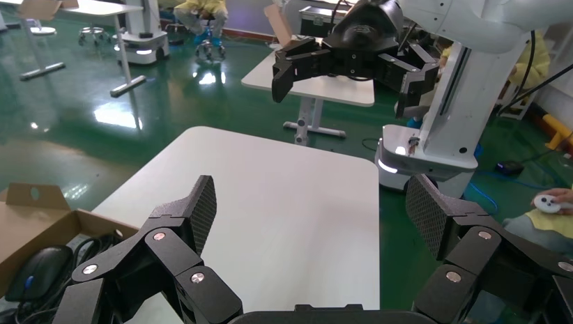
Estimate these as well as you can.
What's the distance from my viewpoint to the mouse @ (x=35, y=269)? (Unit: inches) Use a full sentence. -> The distance from the camera to the mouse @ (x=35, y=269) is 18.3 inches.
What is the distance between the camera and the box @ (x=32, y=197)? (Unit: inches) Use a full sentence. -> The distance from the camera to the box @ (x=32, y=197) is 22.1 inches.
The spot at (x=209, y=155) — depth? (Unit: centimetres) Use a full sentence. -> The distance between the lens and the spot at (x=209, y=155) is 85.2 centimetres.
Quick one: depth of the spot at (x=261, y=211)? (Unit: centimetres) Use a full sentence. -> From the viewpoint of this photo, the spot at (x=261, y=211) is 67.7 centimetres away.
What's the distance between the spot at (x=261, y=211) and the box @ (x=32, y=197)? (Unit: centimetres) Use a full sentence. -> The distance separating the spot at (x=261, y=211) and the box @ (x=32, y=197) is roughly 43.4 centimetres.
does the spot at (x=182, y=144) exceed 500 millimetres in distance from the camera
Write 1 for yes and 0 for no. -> 1
